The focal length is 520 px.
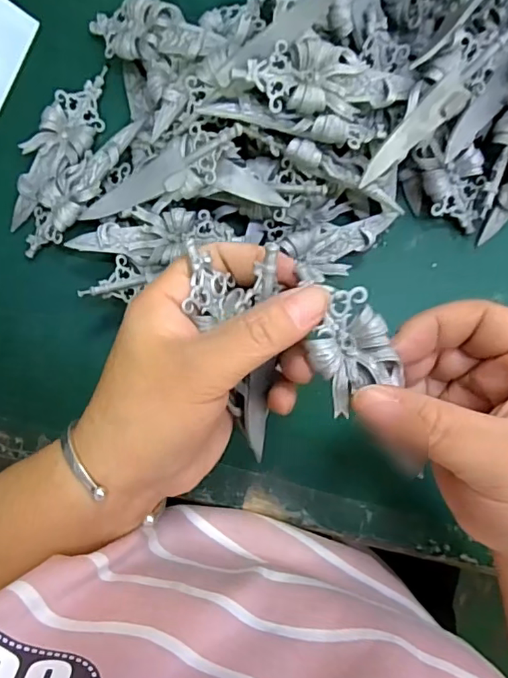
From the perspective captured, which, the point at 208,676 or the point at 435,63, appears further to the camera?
the point at 435,63

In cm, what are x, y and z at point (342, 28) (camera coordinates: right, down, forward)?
(3.8, -14.8, 29.6)

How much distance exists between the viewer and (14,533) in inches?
7.77

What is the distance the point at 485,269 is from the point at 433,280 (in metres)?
0.028

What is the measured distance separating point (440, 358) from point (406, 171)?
13.8 cm

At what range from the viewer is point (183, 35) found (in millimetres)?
295

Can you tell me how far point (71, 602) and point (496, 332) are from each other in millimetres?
198

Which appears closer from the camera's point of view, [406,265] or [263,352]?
[263,352]

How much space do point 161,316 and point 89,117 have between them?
0.169 metres

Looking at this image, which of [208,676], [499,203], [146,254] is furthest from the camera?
[499,203]

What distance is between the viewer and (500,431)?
19.6 centimetres

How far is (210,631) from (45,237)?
232mm

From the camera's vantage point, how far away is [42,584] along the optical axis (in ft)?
0.588

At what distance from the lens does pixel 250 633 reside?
21.3 cm

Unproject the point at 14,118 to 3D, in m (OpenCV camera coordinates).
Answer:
(-0.144, -0.127, 0.310)

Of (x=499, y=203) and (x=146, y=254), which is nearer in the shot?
(x=146, y=254)

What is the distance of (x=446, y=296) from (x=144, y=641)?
0.844 feet

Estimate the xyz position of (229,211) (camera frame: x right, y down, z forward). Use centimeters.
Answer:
(-1.8, -6.9, 31.1)

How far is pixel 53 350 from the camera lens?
30.1cm

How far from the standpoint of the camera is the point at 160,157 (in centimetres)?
28.9

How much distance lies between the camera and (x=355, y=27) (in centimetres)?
29.6

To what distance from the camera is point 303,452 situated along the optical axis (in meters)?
0.314

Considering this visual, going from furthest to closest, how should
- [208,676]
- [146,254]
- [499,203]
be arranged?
[499,203] > [146,254] > [208,676]
